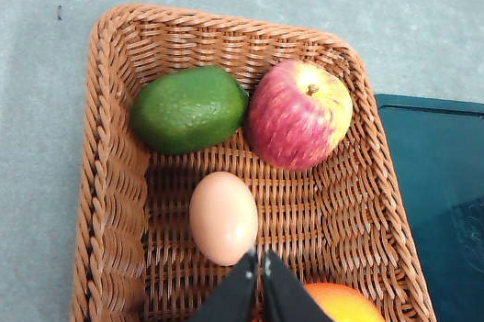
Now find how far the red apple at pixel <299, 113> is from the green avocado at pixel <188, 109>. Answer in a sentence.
The vector from the green avocado at pixel <188, 109> to the red apple at pixel <299, 113> has a length of 2.8 inches.

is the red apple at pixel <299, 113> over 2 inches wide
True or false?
true

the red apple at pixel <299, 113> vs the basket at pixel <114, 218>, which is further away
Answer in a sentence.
For the red apple at pixel <299, 113> versus the basket at pixel <114, 218>, the deeper object is the red apple.

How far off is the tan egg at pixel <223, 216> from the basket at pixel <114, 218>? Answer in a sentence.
The direct distance between the basket at pixel <114, 218> and the tan egg at pixel <223, 216> works out to 2.4 inches.

